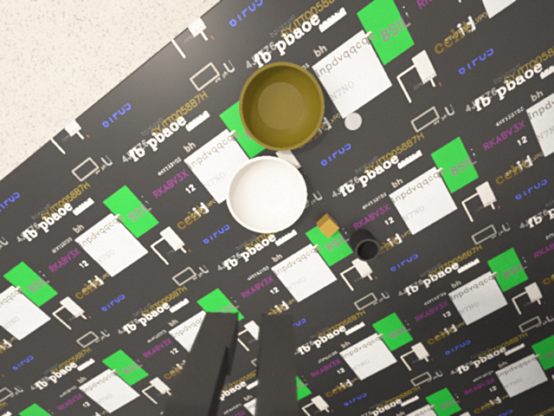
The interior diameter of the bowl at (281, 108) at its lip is 9cm.
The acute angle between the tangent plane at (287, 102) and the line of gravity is 90°.
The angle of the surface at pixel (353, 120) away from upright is 90°.
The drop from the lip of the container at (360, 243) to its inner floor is 3cm.
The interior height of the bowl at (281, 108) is 3cm.
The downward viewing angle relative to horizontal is 69°.
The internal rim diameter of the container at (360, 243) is 3cm.
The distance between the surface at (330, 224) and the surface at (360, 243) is 5cm.
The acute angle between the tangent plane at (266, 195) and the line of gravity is 90°.
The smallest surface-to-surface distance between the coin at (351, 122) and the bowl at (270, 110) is 4cm.
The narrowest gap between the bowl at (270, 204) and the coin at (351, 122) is 8cm.
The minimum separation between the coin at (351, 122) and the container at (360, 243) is 14cm.
